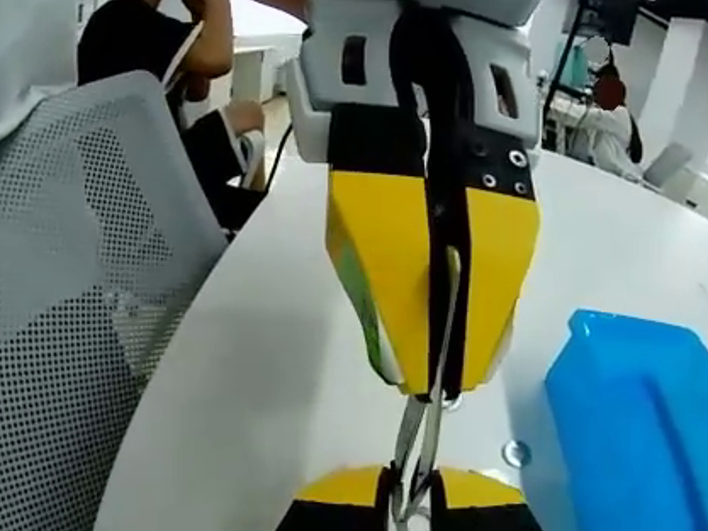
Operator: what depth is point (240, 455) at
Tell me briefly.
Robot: The camera sees point (240, 455) at a depth of 15 cm.
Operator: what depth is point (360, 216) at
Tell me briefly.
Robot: The camera sees point (360, 216) at a depth of 7 cm.
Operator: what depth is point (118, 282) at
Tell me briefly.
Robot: The camera sees point (118, 282) at a depth of 21 cm.
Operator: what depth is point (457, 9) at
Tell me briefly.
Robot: The camera sees point (457, 9) at a depth of 10 cm.
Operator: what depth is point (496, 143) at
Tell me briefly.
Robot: The camera sees point (496, 143) at a depth of 9 cm.
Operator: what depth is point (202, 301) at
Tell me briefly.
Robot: The camera sees point (202, 301) at a depth of 23 cm.
